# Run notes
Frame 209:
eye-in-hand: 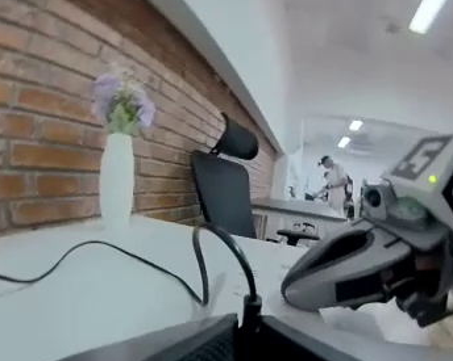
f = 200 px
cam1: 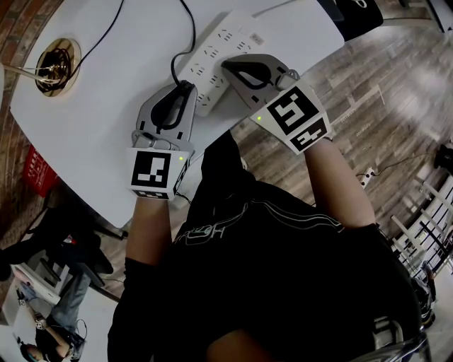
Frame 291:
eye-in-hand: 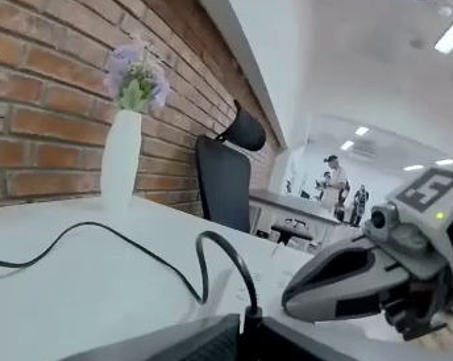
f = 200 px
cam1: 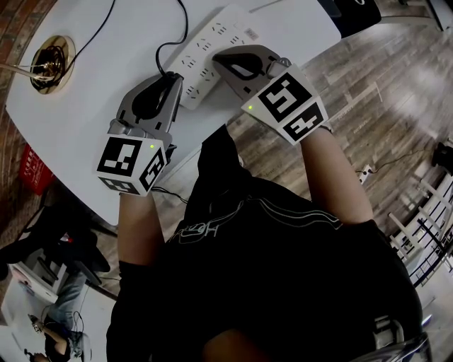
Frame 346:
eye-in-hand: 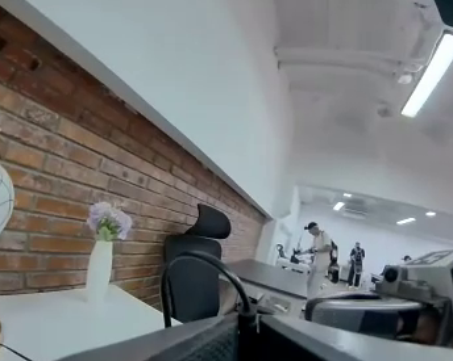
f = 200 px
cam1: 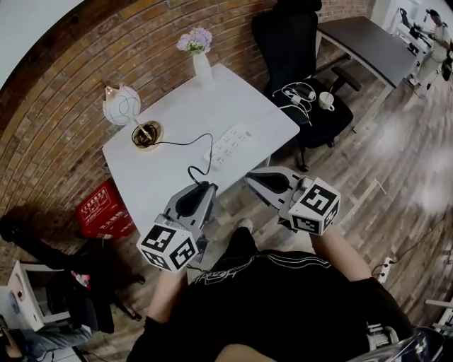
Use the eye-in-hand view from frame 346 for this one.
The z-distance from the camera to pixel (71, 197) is five hundred seventy-five millimetres.
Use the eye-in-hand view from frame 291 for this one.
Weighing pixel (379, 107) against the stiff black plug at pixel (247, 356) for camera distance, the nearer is the stiff black plug at pixel (247, 356).
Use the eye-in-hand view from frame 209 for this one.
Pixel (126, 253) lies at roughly two hundred eighty-nine millimetres from the camera.
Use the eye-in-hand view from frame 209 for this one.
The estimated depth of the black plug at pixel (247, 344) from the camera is eighty-seven millimetres.
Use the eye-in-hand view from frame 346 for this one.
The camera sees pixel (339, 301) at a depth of one hundred twenty-nine millimetres.
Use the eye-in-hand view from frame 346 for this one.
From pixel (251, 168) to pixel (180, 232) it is eight hundred thirty-one millimetres.
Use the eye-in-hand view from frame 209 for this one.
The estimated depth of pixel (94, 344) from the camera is one hundred six millimetres.
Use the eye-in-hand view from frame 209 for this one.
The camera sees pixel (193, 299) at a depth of one hundred eighty-seven millimetres.
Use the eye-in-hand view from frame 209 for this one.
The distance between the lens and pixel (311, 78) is two thousand seven hundred forty-six millimetres.
